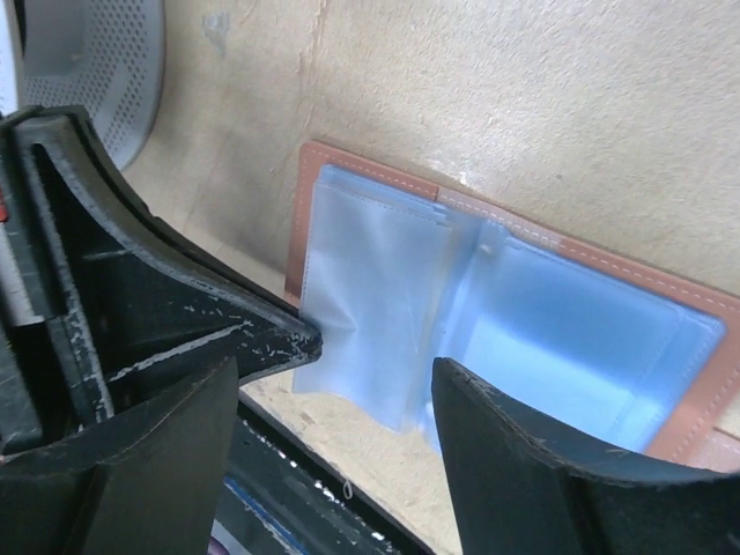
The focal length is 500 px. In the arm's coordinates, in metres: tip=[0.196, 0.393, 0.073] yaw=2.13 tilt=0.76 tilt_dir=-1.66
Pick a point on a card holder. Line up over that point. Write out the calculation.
Card holder: pixel (429, 276)
Going straight down, the gripper lands at: (423, 309)
Gap right in the image ~ 0.001 m
Gap up in the image ~ 0.013 m
Image right, in the arm's axes = (cos(yaw), sin(yaw)) = (cos(2.13), sin(2.13)) = (-0.531, 0.848)
Image up, in the arm's axes = (-sin(yaw), cos(yaw)) = (-0.848, -0.531)
Move = gap right * image right + gap up * image up = 0.001 * (-0.531, 0.848) + 0.013 * (-0.848, -0.531) = (-0.012, -0.006) m
New position = tip + move = (0.196, 0.393) + (-0.012, -0.006) = (0.184, 0.387) m
Distance to move = sqrt((-0.012)**2 + (-0.006)**2) = 0.013 m
Lined up to begin with (within 0.02 m)? 0.013 < 0.02, so yes
